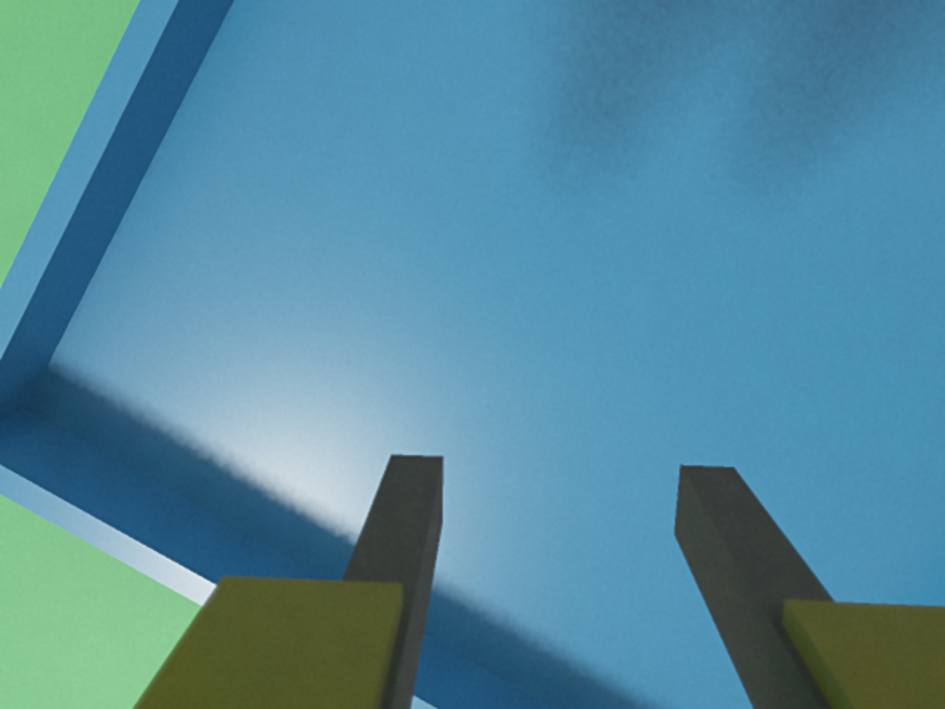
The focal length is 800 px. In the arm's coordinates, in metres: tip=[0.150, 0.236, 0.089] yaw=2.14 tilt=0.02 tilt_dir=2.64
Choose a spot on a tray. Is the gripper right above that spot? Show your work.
Tray: at (498, 312)
Going straight down, the gripper lands at: (531, 355)
Offset right in the picture ~ -0.010 m
Offset up in the picture ~ 0.011 m
Picture right, in the arm's axes = (cos(yaw), sin(yaw)) = (cos(2.14), sin(2.14)) = (-0.539, 0.842)
Picture up, in the arm's axes = (-sin(yaw), cos(yaw)) = (-0.842, -0.539)
Move = offset right * picture right + offset up * picture up = -0.010 * (-0.539, 0.842) + 0.011 * (-0.842, -0.539) = (-0.004, -0.014) m
Goal = tip + move = (0.150, 0.236) + (-0.004, -0.014) = (0.146, 0.222) m
Distance to move = sqrt((-0.004)**2 + (-0.014)**2) = 0.015 m
Lined up (within 0.02 m)? 0.015 < 0.02, so yes
